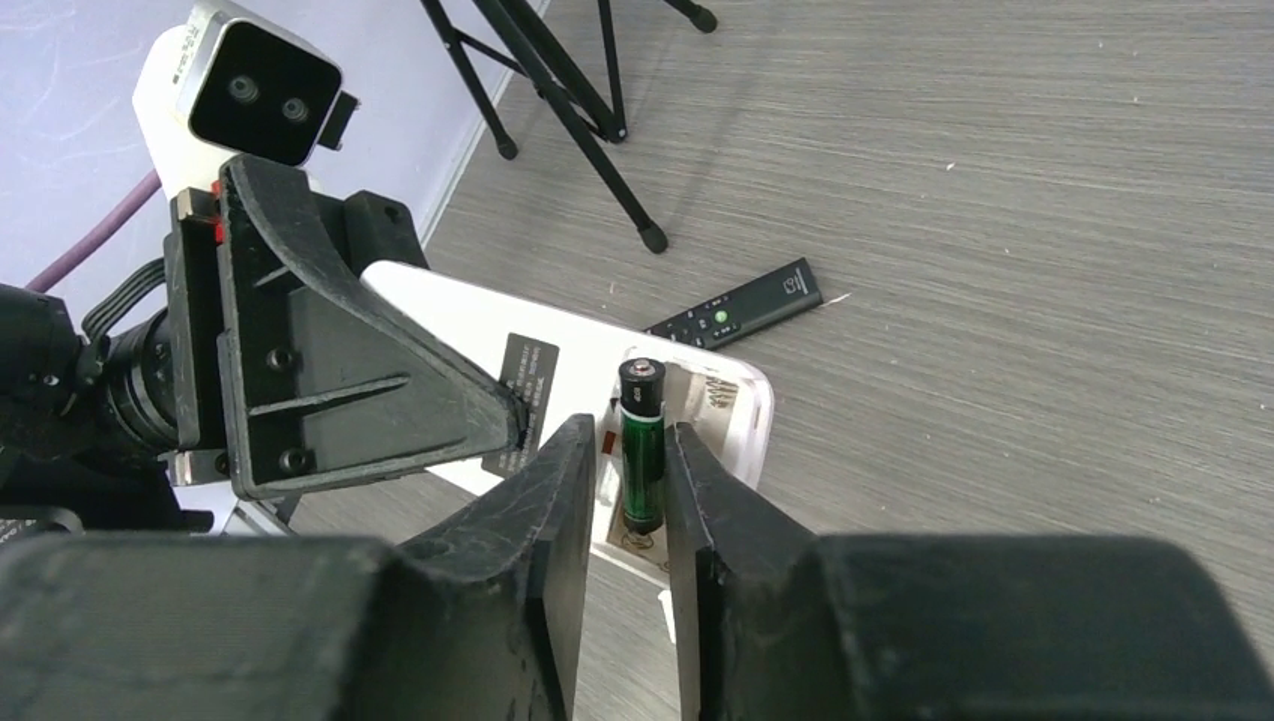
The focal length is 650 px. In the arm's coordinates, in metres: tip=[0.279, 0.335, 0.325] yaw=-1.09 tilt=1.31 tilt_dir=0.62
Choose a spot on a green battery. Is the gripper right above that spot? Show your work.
Green battery: at (643, 371)
Spot straight below the gripper: (627, 436)
Error right in the image ≈ 0.010 m
Error up in the image ≈ 0.009 m
Image right, in the arm's axes = (cos(yaw), sin(yaw)) = (cos(-1.09), sin(-1.09)) = (0.462, -0.887)
Image up, in the arm's axes = (-sin(yaw), cos(yaw)) = (0.887, 0.462)
Move = error right × image right + error up × image up = 0.010 × (0.462, -0.887) + 0.009 × (0.887, 0.462) = (0.013, -0.005) m
New position = tip + move = (0.279, 0.335) + (0.013, -0.005) = (0.292, 0.330) m
Distance to move = √(0.013² + (-0.005)²) = 0.014 m
Lined up (within 0.02 m)? 0.014 < 0.02, so yes
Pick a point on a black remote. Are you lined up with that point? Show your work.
Black remote: at (775, 296)
Spot straight below the gripper: (627, 436)
Error right in the image ≈ -0.036 m, after correcting for the viewing angle (in raw pixels, the point is right of the landing spot)
Error up in the image ≈ 0.181 m
Image right, in the arm's axes = (cos(yaw), sin(yaw)) = (cos(-1.09), sin(-1.09)) = (0.462, -0.887)
Image up, in the arm's axes = (-sin(yaw), cos(yaw)) = (0.887, 0.462)
Move = error right × image right + error up × image up = -0.036 × (0.462, -0.887) + 0.181 × (0.887, 0.462) = (0.144, 0.116) m
New position = tip + move = (0.279, 0.335) + (0.144, 0.116) = (0.423, 0.451) m
Distance to move = √(0.144² + 0.116²) = 0.185 m
Lined up (within 0.02 m)? 0.185 ≥ 0.02, so no
